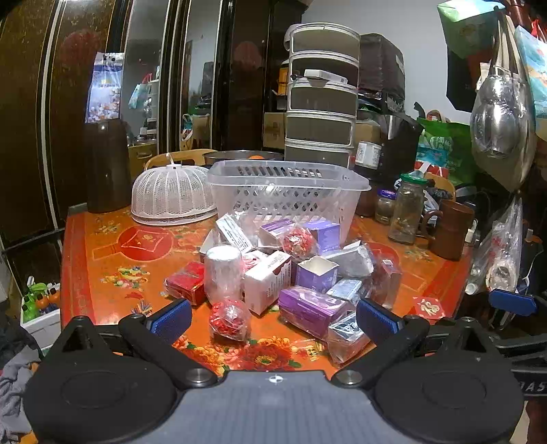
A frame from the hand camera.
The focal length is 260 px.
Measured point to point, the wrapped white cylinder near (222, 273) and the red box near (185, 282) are 6.5 centimeters apart.
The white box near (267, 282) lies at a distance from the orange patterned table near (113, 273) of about 25.9 centimeters.
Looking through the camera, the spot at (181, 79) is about 105.8 centimeters away.
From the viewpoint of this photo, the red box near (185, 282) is 30.7 centimeters away.
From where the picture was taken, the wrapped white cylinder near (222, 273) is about 27.7 centimeters away.
